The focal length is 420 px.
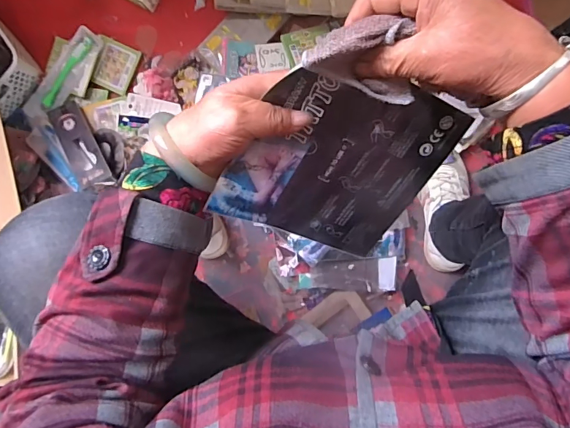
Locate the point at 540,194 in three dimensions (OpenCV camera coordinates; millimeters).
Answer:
(162, -12, 266)

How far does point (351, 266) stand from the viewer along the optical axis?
76.0 centimetres

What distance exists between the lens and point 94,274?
0.302 m

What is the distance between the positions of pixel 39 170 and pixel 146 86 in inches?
10.46

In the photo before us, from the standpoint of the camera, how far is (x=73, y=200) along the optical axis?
0.391 meters

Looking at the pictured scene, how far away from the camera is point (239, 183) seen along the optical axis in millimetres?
338

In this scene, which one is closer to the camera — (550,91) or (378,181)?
(550,91)

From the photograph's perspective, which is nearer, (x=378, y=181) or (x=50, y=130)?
(x=378, y=181)

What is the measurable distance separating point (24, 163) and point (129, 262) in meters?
0.644

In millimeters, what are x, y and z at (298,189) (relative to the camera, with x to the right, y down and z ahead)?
(12, -21, 359)

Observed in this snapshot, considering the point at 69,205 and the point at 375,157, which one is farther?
the point at 69,205

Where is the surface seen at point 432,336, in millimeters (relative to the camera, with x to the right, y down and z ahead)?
(146, 121, 416)

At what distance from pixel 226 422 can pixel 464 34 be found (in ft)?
0.901

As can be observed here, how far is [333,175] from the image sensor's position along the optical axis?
0.353 m

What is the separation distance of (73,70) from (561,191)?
840 mm

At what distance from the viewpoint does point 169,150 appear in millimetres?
308

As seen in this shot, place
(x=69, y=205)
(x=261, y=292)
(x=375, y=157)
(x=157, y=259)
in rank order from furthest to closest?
(x=261, y=292) > (x=69, y=205) > (x=375, y=157) > (x=157, y=259)

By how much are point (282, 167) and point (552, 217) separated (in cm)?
19.3

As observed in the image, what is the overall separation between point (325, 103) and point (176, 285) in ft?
0.594

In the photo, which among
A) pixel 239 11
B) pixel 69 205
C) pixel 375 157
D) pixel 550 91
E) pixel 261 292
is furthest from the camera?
pixel 261 292

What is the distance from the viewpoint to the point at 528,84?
247 mm

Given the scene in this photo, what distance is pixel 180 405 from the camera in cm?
29.1

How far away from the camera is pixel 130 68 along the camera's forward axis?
81.7 cm
